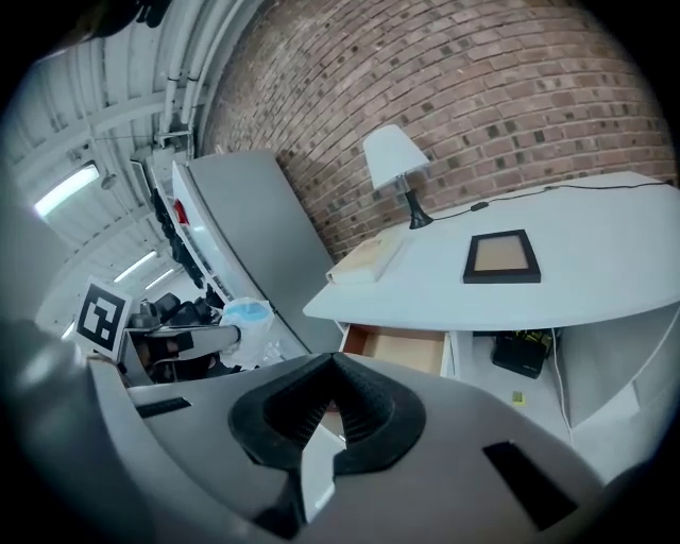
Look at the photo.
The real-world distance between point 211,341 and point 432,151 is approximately 82.3 centimetres.
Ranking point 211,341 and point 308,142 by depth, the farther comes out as point 308,142.
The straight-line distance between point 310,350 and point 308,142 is 112.8 centimetres.
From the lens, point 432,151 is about 48.2 centimetres away.
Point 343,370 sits 8.8 centimetres from the camera.
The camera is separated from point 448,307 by 19.5 centimetres.
